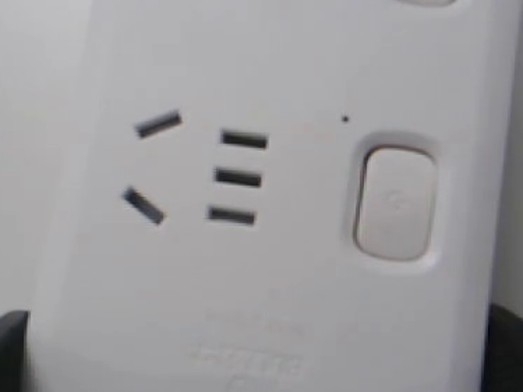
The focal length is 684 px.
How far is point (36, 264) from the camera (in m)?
0.14
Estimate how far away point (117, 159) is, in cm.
10.7
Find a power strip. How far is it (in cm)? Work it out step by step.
Position in the image: (275, 261)
Edges: (70, 177), (496, 223)
Span in the image = √((496 − 70)² + (223 − 177)²) = 428 px
Physical span ≈ 6.6 cm
Distance = focal length × physical span ÷ span in the image = 684 × 6.6 ÷ 428 = 10.5 cm
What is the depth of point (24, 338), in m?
0.11
